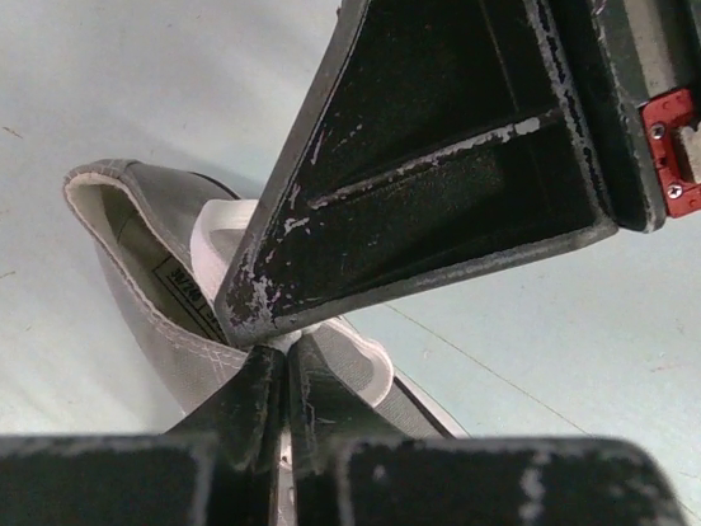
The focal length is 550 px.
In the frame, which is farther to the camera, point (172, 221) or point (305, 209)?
point (172, 221)

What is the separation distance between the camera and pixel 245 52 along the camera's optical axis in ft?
0.813

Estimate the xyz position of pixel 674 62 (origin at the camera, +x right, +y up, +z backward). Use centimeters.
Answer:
(5.0, 3.1, -9.0)

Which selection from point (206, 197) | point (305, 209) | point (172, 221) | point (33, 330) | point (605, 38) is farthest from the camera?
point (33, 330)

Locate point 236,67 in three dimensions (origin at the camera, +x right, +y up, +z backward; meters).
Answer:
(-0.053, 0.089, -0.247)

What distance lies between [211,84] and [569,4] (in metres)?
0.188

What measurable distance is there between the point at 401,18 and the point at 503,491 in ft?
0.300

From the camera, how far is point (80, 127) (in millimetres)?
239

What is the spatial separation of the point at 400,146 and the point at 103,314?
6.86 inches

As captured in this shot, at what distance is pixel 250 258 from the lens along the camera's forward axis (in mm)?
118

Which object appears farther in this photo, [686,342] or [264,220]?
[686,342]

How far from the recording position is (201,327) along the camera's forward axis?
17.5 cm

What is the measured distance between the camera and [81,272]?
0.757ft

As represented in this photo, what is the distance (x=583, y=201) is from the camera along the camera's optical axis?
4.08 inches

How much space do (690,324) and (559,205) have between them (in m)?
0.177

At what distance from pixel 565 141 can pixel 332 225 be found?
46 mm

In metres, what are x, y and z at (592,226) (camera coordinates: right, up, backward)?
(0.044, 0.007, -0.105)

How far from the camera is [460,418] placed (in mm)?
233

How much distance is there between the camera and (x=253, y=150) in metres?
0.242

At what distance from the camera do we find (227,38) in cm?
24.8

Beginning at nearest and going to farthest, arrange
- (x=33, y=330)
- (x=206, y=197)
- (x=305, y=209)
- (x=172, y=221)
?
(x=305, y=209) < (x=172, y=221) < (x=206, y=197) < (x=33, y=330)

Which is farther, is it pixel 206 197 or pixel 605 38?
pixel 206 197

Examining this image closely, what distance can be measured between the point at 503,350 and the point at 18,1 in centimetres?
27.5
